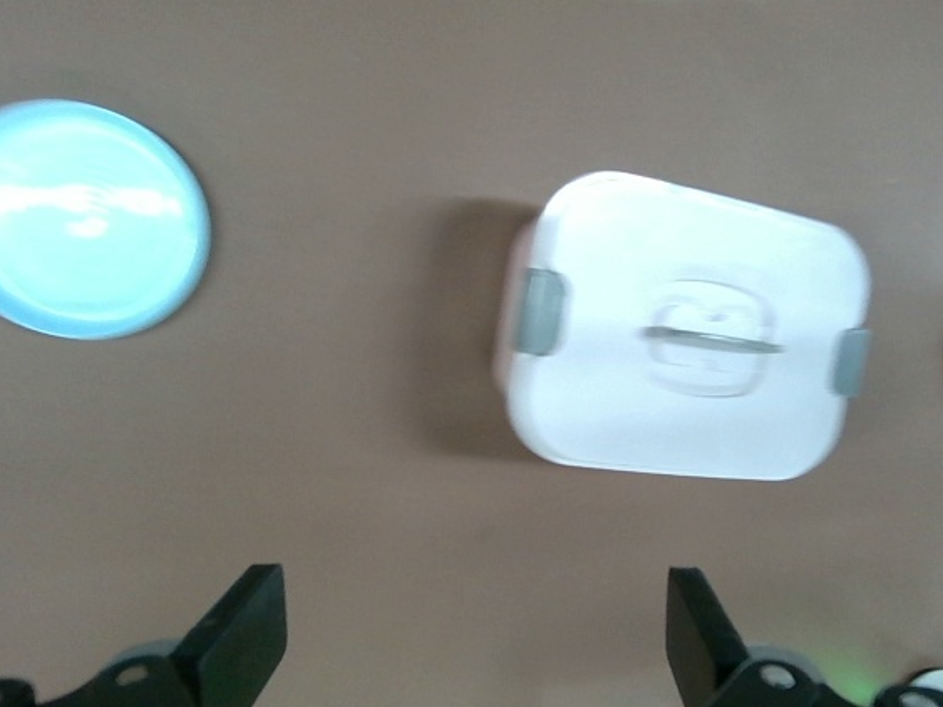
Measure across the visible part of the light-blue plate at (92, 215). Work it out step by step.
Actual span ≈ 18.4 cm
Opposite edges: (92, 106), (92, 337)
Span in pixels = 337 - 106 = 231 px
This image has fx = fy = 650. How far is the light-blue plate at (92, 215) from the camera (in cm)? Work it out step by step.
Distance from the camera = focal length · actual span / span in pixels = 650 · 18.4 / 231 = 51.8 cm
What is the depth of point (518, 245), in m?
0.623
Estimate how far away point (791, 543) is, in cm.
80.6
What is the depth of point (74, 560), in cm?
56.2
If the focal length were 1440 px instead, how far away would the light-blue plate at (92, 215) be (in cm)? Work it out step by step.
Distance from the camera = focal length · actual span / span in pixels = 1440 · 18.4 / 231 = 114.7 cm
